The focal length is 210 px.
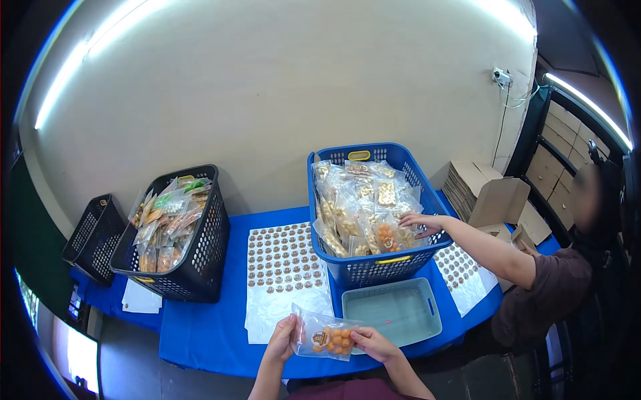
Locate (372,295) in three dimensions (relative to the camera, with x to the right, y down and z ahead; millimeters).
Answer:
(177, 340, 684)

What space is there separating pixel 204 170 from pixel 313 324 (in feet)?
2.716

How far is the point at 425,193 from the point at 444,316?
462mm

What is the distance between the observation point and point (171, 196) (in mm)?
664

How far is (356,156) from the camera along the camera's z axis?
0.888 meters

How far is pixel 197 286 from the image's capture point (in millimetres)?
569

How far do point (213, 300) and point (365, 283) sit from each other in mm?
598

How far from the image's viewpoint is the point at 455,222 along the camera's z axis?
18.45 inches

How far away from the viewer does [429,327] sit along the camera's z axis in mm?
557

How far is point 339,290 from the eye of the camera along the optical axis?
2.389 feet

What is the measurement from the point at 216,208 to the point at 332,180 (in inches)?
19.13

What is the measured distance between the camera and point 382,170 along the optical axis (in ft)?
2.769

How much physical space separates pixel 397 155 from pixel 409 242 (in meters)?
0.413

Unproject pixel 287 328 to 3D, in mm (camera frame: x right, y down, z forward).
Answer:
(-72, 243, 339)

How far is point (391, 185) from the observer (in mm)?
766

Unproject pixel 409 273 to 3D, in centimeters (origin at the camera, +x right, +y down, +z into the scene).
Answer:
(30.6, 25.4, 66.0)

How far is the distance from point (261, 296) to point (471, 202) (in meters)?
1.107

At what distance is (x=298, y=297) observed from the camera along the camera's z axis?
2.338 ft
